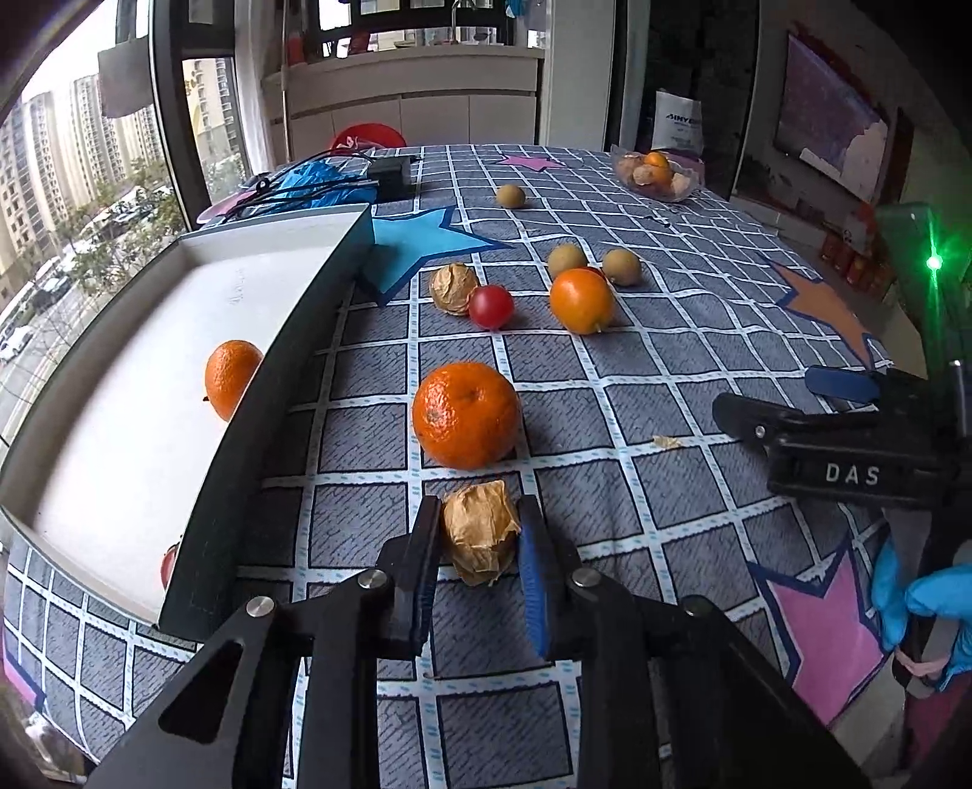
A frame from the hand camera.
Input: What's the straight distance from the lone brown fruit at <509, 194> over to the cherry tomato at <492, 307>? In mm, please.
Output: The real-world distance between the lone brown fruit at <509, 194> and the cherry tomato at <492, 307> is approximately 195 mm.
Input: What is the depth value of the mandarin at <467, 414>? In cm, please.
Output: The range from the camera to the mandarin at <467, 414> is 12 cm.
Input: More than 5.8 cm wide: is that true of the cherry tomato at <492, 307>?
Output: No.
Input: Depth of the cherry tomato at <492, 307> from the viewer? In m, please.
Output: From where the picture was taken, the cherry tomato at <492, 307> is about 0.18 m away.
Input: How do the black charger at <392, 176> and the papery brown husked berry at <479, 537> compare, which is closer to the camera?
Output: Of the black charger at <392, 176> and the papery brown husked berry at <479, 537>, nearest the camera position is the papery brown husked berry.
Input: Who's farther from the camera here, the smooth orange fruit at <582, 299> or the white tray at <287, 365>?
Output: Between the smooth orange fruit at <582, 299> and the white tray at <287, 365>, the object deeper in the scene is the smooth orange fruit.
